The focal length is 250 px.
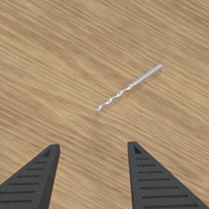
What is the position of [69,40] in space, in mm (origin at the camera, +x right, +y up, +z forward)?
(-31, 56, 217)

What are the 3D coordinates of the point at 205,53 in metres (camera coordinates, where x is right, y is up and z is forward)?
(0.090, 0.046, 0.218)

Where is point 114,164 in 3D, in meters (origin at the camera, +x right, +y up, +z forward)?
(0.009, -0.052, 0.214)

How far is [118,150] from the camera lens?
21.5 centimetres

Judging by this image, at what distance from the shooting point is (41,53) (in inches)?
8.50

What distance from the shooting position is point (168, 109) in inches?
8.51

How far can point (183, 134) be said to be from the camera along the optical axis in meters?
0.216

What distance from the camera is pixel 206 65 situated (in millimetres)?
218

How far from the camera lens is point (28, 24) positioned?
0.216 m

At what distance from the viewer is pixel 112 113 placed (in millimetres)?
215

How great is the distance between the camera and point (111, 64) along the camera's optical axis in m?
0.216

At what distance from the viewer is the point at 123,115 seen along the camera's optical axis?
0.707 feet

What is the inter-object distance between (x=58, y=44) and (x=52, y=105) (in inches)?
2.11

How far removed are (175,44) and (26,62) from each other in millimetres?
131
